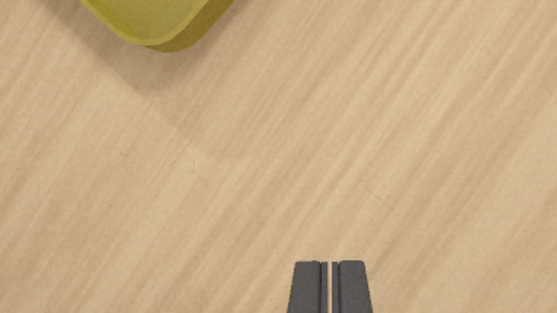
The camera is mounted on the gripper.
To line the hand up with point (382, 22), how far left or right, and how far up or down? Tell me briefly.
31 mm to the right and 10 mm up, then it's aligned.

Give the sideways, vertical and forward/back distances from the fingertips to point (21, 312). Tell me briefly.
Should be 194 mm to the left, 153 mm down and 120 mm forward.

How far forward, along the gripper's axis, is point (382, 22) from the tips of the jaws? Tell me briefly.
About 186 mm.

